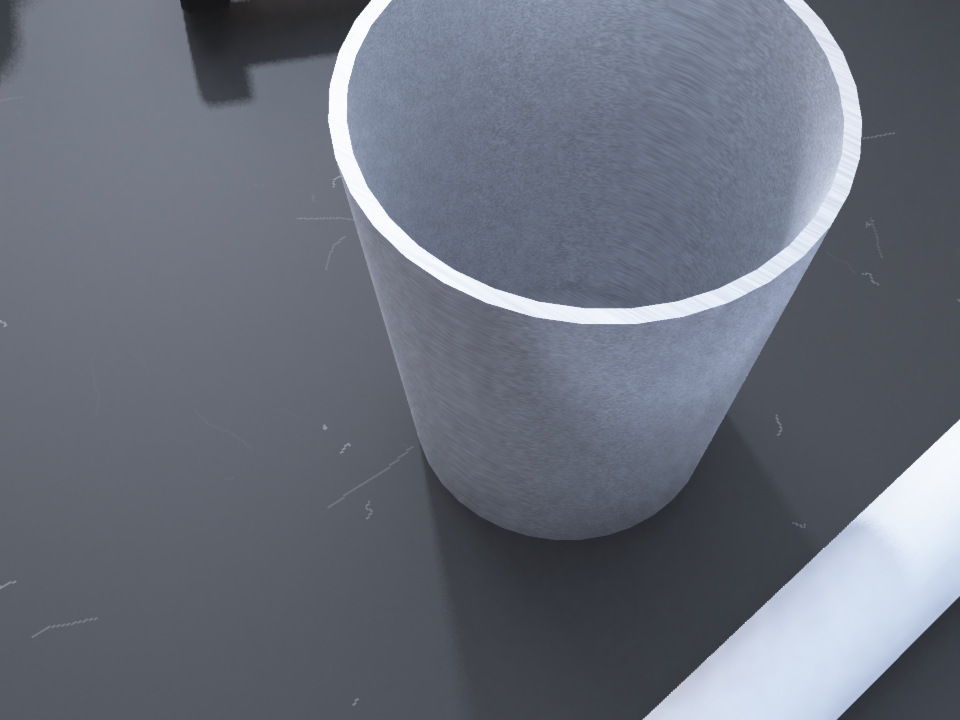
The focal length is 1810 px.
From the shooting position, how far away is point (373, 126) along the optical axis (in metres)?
0.326

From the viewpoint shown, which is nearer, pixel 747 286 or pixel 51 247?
pixel 747 286

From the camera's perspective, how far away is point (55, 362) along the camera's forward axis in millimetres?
394

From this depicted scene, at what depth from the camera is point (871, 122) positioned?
1.429ft

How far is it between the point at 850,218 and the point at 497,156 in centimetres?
9.8

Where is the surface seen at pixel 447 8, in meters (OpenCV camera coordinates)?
(-0.006, -0.065, 0.332)

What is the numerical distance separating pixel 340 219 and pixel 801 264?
0.150m

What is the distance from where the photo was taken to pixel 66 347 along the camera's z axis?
15.61 inches

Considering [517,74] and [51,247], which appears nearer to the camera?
[517,74]

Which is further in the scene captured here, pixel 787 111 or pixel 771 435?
pixel 771 435

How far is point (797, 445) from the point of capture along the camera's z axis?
1.268 feet

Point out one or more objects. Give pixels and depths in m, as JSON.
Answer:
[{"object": "cup", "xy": [585, 214], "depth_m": 0.384}]

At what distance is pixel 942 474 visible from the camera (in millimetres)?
355

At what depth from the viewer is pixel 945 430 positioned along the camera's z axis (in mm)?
389

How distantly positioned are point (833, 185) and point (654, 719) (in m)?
0.103

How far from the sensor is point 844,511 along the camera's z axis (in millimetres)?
378

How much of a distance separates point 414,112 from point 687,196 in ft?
0.203

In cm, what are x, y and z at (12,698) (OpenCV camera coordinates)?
(-9.1, 6.6, 35.2)
